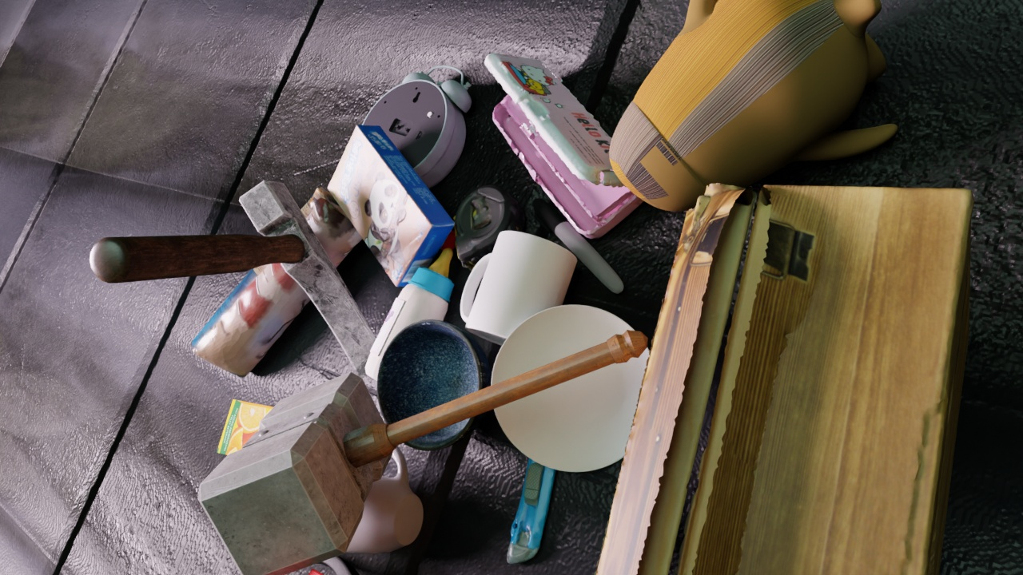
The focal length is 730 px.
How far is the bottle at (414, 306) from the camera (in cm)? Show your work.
Opposite edges: (452, 256), (365, 368)
Real size parallel to the image plane: about 13.9 cm
Size in the image = sqrt((452 - 365)^2 + (368 - 256)^2) = 142 px
Depth = focal length * real size / size in the image = 730 * 13.9 / 142 = 71.5 cm
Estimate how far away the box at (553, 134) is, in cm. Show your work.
Opposite edges: (489, 53), (622, 219)
Real size parallel to the image plane: about 19.6 cm
Size in the image = sqrt((622 - 489)^2 + (219 - 53)^2) = 213 px
Depth = focal length * real size / size in the image = 730 * 19.6 / 213 = 67.2 cm
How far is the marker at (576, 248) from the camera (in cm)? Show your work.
Opposite edges: (534, 200), (622, 291)
Real size parallel to the image plane: about 11.6 cm
Size in the image = sqrt((622 - 534)^2 + (291 - 200)^2) = 127 px
Depth = focal length * real size / size in the image = 730 * 11.6 / 127 = 66.7 cm
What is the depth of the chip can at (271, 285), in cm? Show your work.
Opposite edges: (341, 209), (213, 364)
Real size parallel to the image plane: about 22.4 cm
Size in the image = sqrt((341 - 213)^2 + (364 - 209)^2) = 201 px
Depth = focal length * real size / size in the image = 730 * 22.4 / 201 = 81.4 cm
